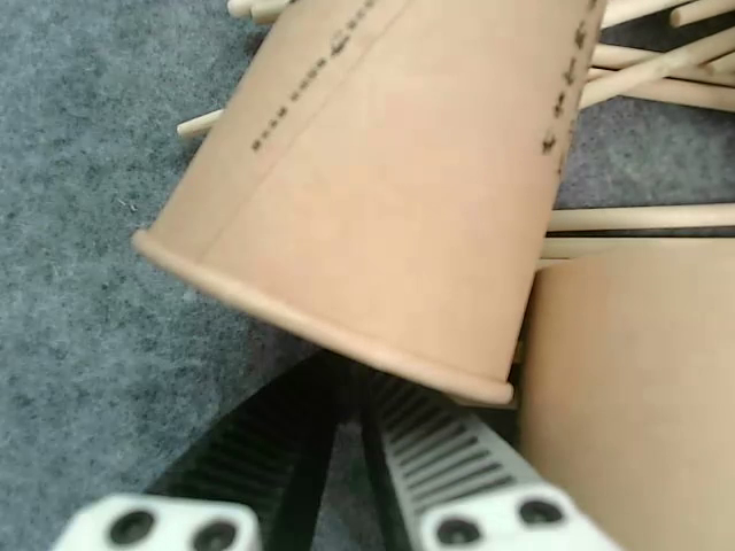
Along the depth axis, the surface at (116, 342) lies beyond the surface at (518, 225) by 6 cm.
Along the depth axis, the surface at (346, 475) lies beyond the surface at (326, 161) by 6 cm.
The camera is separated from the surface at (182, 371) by 14 cm.
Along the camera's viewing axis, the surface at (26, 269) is 15 cm out.
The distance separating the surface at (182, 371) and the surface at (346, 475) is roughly 5 cm.
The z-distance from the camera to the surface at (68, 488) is 14 cm.
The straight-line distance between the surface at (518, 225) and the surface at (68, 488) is 14 cm.
